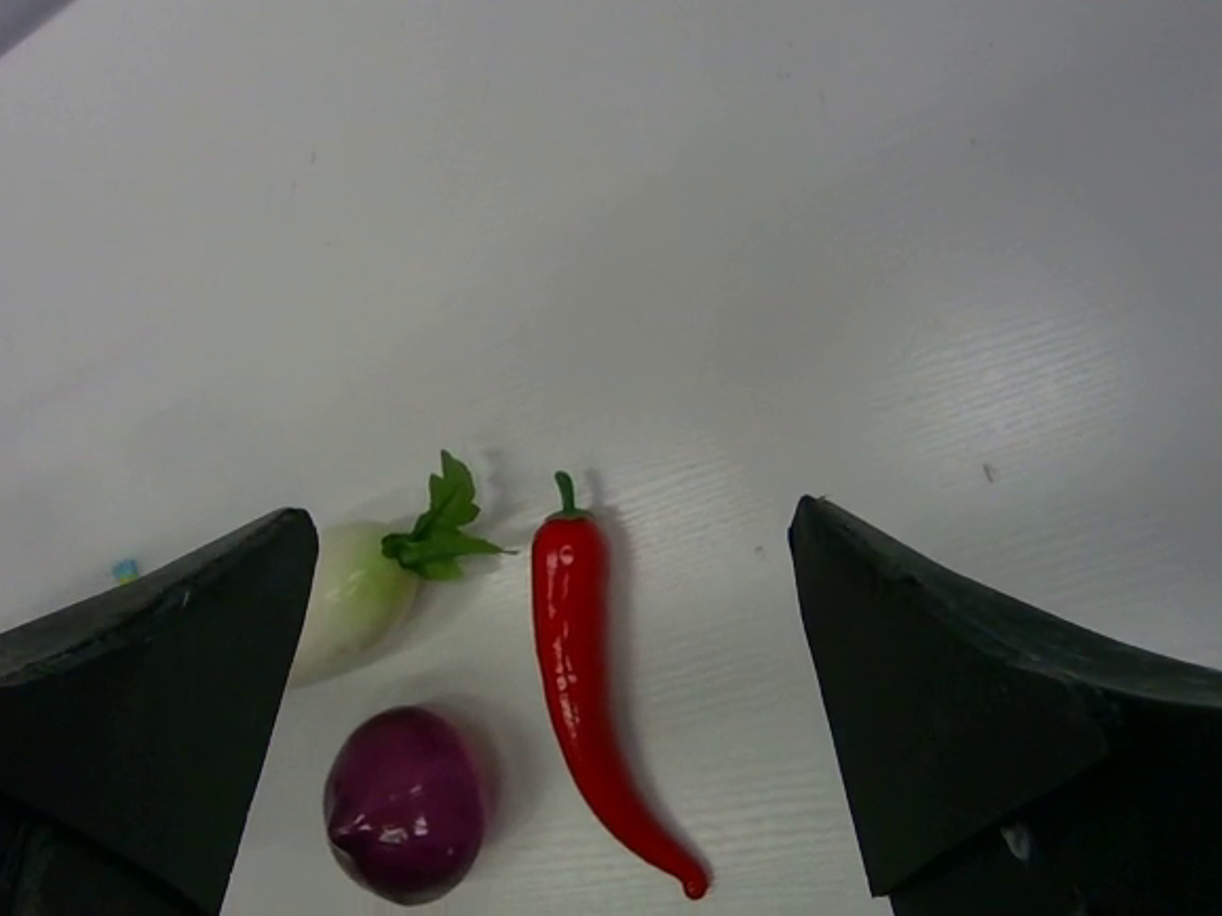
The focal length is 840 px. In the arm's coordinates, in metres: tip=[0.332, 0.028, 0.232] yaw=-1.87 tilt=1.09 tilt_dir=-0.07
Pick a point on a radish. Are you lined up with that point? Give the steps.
Radish: pixel (372, 568)
Where the gripper would land if lowered vertically: (777, 539)
Offset right in the picture ~ -0.162 m
Offset up in the picture ~ -0.010 m
Picture right, in the arm's axes = (cos(yaw), sin(yaw)) = (cos(-1.87), sin(-1.87)) = (-0.295, -0.956)
Picture up, in the arm's axes = (-sin(yaw), cos(yaw)) = (0.956, -0.295)
Move = offset right * picture right + offset up * picture up = -0.162 * (-0.295, -0.956) + (-0.010) * (0.956, -0.295) = (0.038, 0.158) m
Target = tip + move = (0.332, 0.028) + (0.038, 0.158) = (0.370, 0.186) m
Distance to move = sqrt(0.038**2 + 0.158**2) = 0.163 m
Lined up (within 0.02 m)? 0.163 >= 0.02, so no
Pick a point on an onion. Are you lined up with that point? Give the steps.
Onion: pixel (404, 794)
Where the gripper would land if lowered vertically: (777, 539)
Offset right in the picture ~ -0.143 m
Offset up in the picture ~ -0.100 m
Picture right, in the arm's axes = (cos(yaw), sin(yaw)) = (cos(-1.87), sin(-1.87)) = (-0.295, -0.956)
Picture up, in the arm's axes = (-sin(yaw), cos(yaw)) = (0.956, -0.295)
Move = offset right * picture right + offset up * picture up = -0.143 * (-0.295, -0.956) + (-0.100) * (0.956, -0.295) = (-0.053, 0.166) m
Target = tip + move = (0.332, 0.028) + (-0.053, 0.166) = (0.279, 0.194) m
Distance to move = sqrt((-0.053)**2 + 0.166**2) = 0.174 m
Lined up (within 0.02 m)? 0.174 >= 0.02, so no
